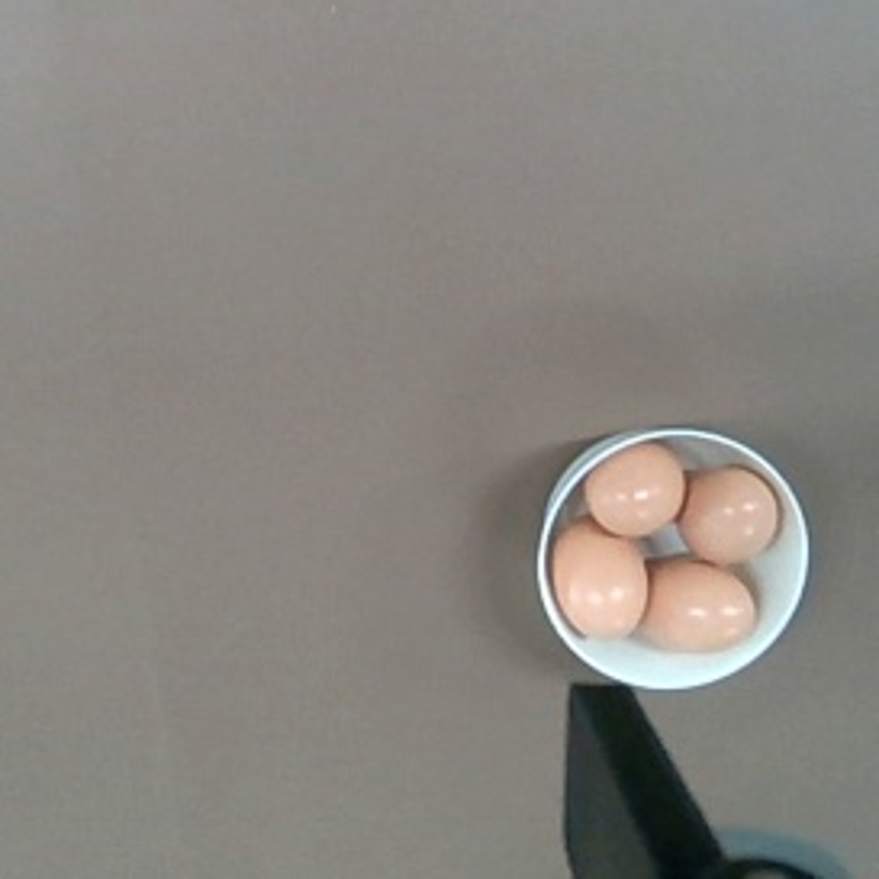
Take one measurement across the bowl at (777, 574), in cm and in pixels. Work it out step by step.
True size ~ 11.4 cm
Edges: (672, 429), (672, 687)
Size in pixels = 687 - 429 = 258 px
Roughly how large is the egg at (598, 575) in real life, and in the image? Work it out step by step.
True size ~ 4.7 cm
Edges: (598, 526), (598, 635)
Size in pixels = 635 - 526 = 109 px
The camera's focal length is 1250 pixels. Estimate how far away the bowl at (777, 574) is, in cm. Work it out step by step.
Distance = focal length * true size / size in pixels = 1250 * 11.4 / 258 = 55.2 cm
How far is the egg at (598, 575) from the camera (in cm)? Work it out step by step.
Distance = focal length * true size / size in pixels = 1250 * 4.7 / 109 = 53.9 cm
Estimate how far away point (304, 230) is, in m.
0.569
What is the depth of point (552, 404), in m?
0.579
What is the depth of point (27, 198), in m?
0.568
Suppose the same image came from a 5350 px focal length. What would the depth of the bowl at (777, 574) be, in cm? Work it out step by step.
Distance = focal length * true size / size in pixels = 5350 * 11.4 / 258 = 236.4 cm
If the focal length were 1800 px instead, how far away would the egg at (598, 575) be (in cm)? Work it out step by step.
Distance = focal length * true size / size in pixels = 1800 * 4.7 / 109 = 77.6 cm
